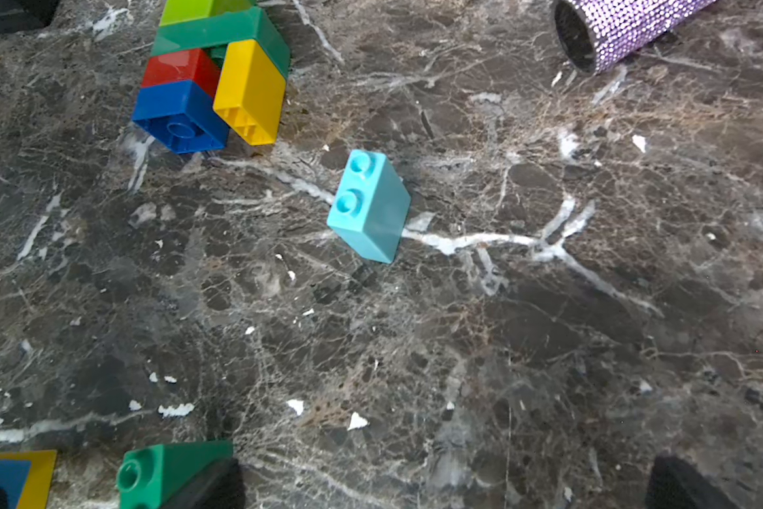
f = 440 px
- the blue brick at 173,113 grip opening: 40 mm.
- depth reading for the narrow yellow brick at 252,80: 221 mm.
